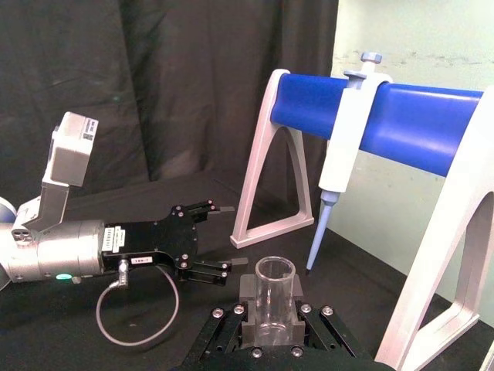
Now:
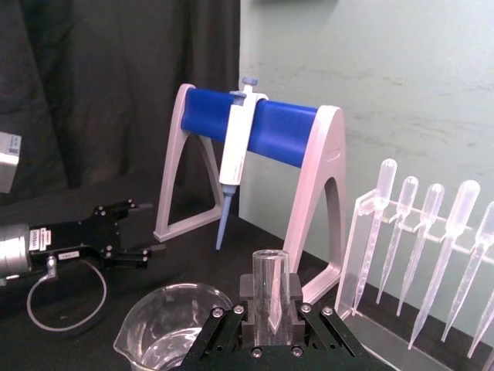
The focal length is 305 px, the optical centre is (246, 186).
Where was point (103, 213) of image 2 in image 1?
[180, 214]
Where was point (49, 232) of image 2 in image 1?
[123, 231]
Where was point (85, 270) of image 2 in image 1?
[158, 274]
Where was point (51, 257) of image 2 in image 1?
[123, 261]
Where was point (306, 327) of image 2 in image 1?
on the gripper
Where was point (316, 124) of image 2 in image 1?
[479, 113]
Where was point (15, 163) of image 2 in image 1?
[89, 151]
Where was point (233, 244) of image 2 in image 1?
[321, 260]
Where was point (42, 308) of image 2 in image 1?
[113, 311]
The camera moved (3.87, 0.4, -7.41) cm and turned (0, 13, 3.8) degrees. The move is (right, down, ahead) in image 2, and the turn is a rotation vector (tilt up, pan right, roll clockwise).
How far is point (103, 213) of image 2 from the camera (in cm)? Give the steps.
Match in image 1: (180, 214)
Lens distortion: small
With the camera's turn undone = (180, 214) rotated by (0, -13, -3.8) degrees = (105, 223)
Shift in y = 223 - 213 = 10 px
Pixels from centre = 223 - 186 = 37 px
Depth = (focal length · move down - pixels from centre · move ahead) / shift = (305 · 0.4 - 37 · (-7.41)) / 10 = (122 - (-274.17)) / 10 = 396.17 / 10 = 39.6 cm
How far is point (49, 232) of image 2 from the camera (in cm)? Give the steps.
Match in image 1: (123, 231)
Lens distortion: small
With the camera's turn undone = (123, 231) rotated by (0, -13, -3.8) degrees = (37, 248)
Shift in y = 248 - 232 = 16 px
Pixels from centre = 248 - 186 = 62 px
Depth = (focal length · move down - pixels from centre · move ahead) / shift = (305 · 0.4 - 62 · (-7.41)) / 16 = (122 - (-459.42)) / 16 = 581.42 / 16 = 36.3 cm
